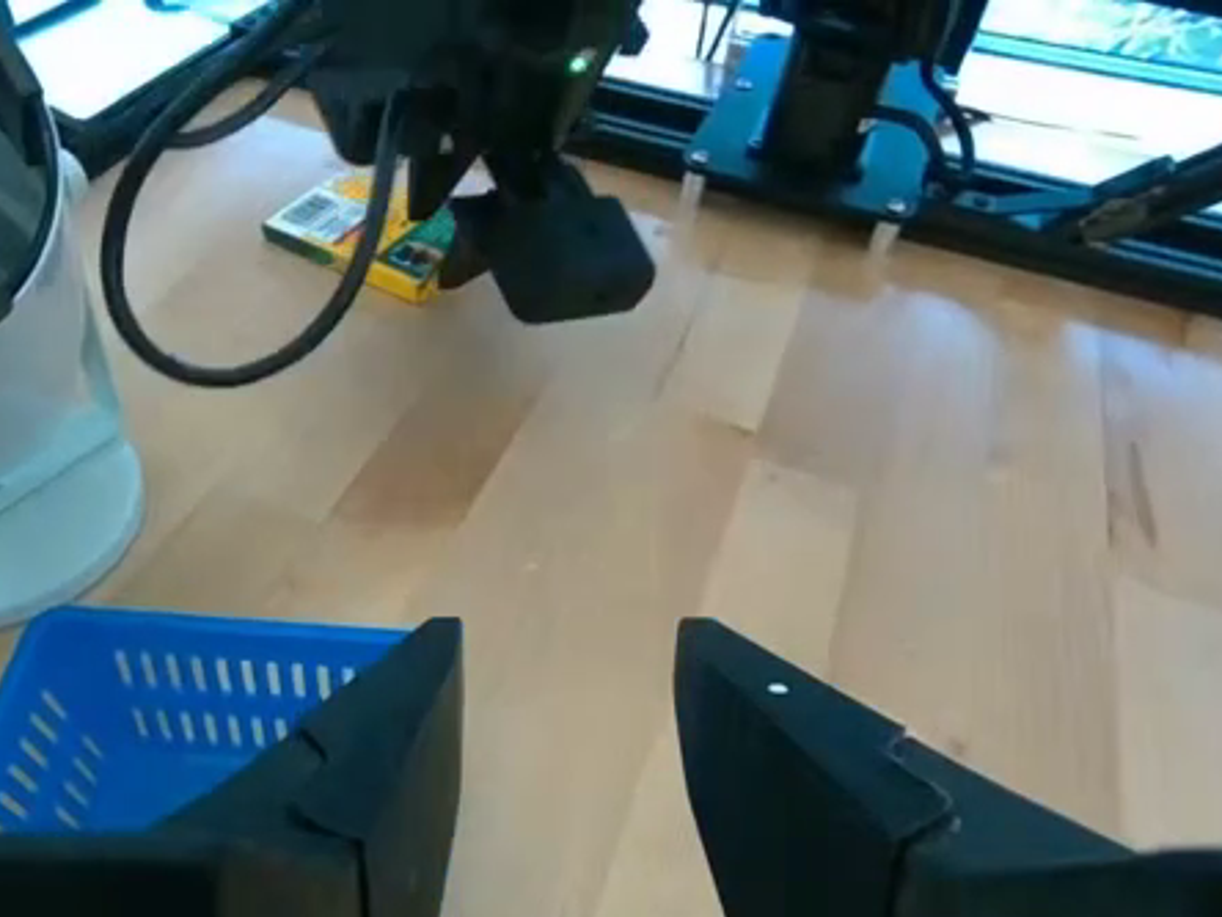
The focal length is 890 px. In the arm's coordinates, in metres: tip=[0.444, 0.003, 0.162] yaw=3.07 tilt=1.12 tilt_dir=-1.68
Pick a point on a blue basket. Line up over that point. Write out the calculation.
Blue basket: at (188, 731)
Going straight down, the gripper lands: below the image
Gap right in the image ≈ -0.089 m
Gap up in the image ≈ 0.074 m
Image right, in the arm's axes = (cos(yaw), sin(yaw)) = (cos(3.07), sin(3.07)) = (-0.997, 0.072)
Image up, in the arm's axes = (-sin(yaw), cos(yaw)) = (-0.072, -0.997)
Move = gap right * image right + gap up * image up = -0.089 * (-0.997, 0.072) + 0.074 * (-0.072, -0.997) = (0.083, -0.080) m
New position = tip + move = (0.444, 0.003) + (0.083, -0.080) = (0.527, -0.077) m
Distance to move = sqrt(0.083^2 + (-0.080)^2) = 0.115 m
Already lined up (within 0.02 m)? 0.115 >= 0.02, so no
